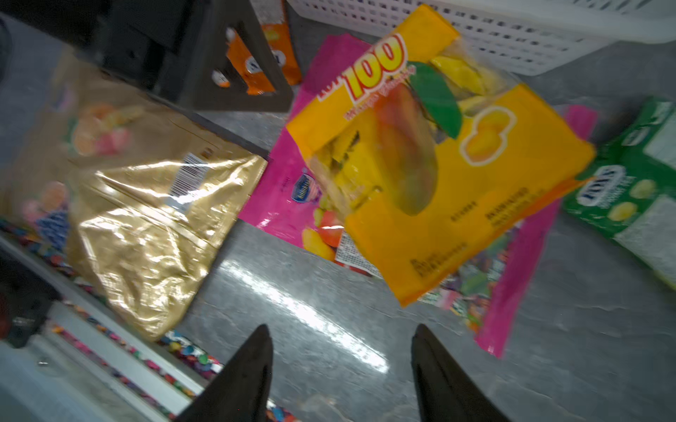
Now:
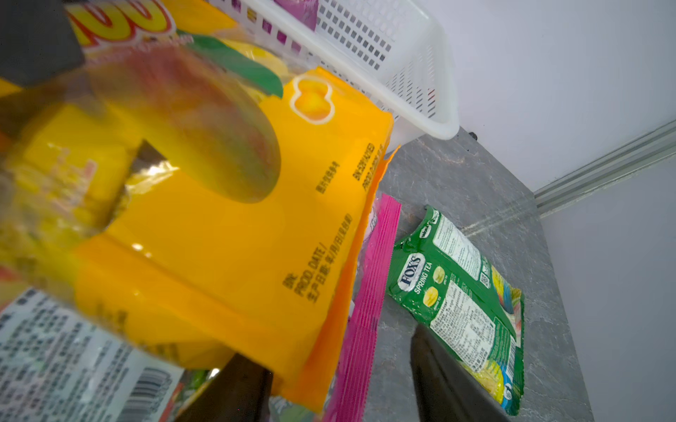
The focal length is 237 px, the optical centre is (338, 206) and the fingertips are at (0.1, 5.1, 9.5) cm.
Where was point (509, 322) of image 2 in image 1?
out of view
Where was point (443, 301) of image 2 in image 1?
[641, 216]
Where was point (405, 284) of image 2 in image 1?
[586, 199]
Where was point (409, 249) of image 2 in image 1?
[601, 161]
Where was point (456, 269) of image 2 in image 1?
[673, 181]
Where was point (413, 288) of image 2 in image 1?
[596, 203]
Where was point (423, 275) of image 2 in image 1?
[615, 190]
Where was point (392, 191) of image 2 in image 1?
[588, 89]
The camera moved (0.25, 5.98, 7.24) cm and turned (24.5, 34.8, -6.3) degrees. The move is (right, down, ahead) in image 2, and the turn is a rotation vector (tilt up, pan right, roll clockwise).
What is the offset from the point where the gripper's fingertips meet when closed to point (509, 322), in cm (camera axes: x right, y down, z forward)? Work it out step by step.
Match in image 1: out of view, so can't triangulate
Estimated depth ≈ 24.4 cm
Right of the camera ≈ 17.6 cm
Down from the camera ≈ 11.2 cm
From the fingertips = (right, down, depth) - fingertips = (17.6, 11.2, 24.4) - (0.1, 5.1, 9.5) = (17.5, 6.1, 14.9) cm
Between the fingers? no
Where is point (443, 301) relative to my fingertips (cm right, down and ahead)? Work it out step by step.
Match in image 1: (641, 216)
Lens distortion: small
With the camera's turn undone = (641, 216) rotated by (-24.5, -34.8, 6.3) degrees = (418, 322)
Shift in x = 418 - 443 = -25 px
Pixels from centre = 418 - 338 = 80 px
Depth = (focal length · move right - pixels from centre · move ahead) / shift = (237 · 0.25 - 80 · 7.24) / (-25) = (59.25 - 579.2) / (-25) = -519.95 / (-25) = 20.8 cm
Right of the camera ≈ 9.2 cm
Down from the camera ≈ 7.8 cm
From the fingertips = (right, down, depth) - fingertips = (9.2, 7.8, 20.8) - (0.1, 5.1, 9.5) = (9.1, 2.7, 11.3) cm
Between the fingers? no
